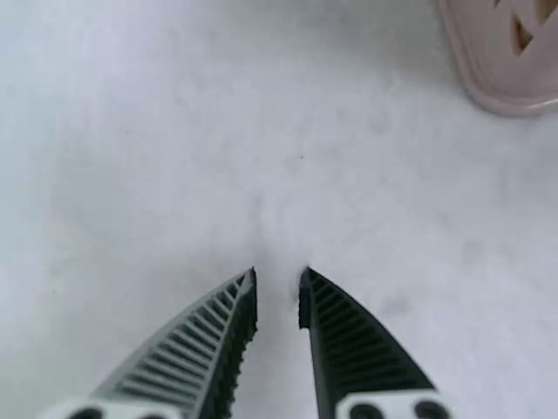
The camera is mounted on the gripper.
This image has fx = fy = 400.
Prompt: I'd like to know the distance between the surface at column 40, row 70 and the surface at column 236, row 14. Tell me briefly.
Response: About 8.9 centimeters.

Prompt: Please verify whether the lens is less than 34 centimeters from the surface at column 413, row 338.
Response: yes

Prompt: please estimate depth for the surface at column 379, row 186
Tell me briefly.
Response: That's 15.8 centimeters.

Prompt: Judge whether the surface at column 137, row 86 lies more than 40 centimeters away from the camera.
Response: no

Prompt: Find the distance between the surface at column 40, row 70 and the camera. Tell me briefly.
Response: About 17.4 centimeters from the camera.

